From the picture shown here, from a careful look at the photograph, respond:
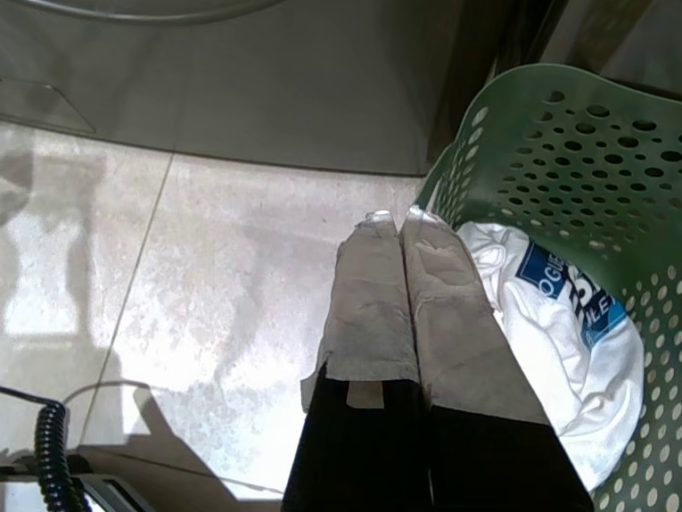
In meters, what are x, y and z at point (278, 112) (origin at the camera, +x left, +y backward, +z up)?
(0.069, -0.633, 0.158)

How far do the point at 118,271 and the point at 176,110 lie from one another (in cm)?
23.2

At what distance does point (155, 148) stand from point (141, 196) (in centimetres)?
6.9

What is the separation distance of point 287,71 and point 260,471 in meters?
0.45

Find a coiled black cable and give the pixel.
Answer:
(55, 472)

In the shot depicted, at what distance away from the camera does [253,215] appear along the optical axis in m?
0.77

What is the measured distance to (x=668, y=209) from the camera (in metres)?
0.55

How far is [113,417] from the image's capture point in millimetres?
697

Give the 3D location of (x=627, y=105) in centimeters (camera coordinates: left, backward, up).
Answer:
(-22.7, -44.7, 11.9)

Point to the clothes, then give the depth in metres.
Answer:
[574,330], 0.560 metres

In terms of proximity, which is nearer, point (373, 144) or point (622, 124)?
point (622, 124)

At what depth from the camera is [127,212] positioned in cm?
77.2

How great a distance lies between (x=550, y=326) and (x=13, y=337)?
64.2 cm

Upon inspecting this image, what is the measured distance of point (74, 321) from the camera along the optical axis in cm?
73.1

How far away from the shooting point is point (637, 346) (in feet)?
1.97

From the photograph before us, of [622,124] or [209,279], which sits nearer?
[622,124]

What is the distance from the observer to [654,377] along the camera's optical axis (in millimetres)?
570

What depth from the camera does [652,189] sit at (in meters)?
0.54
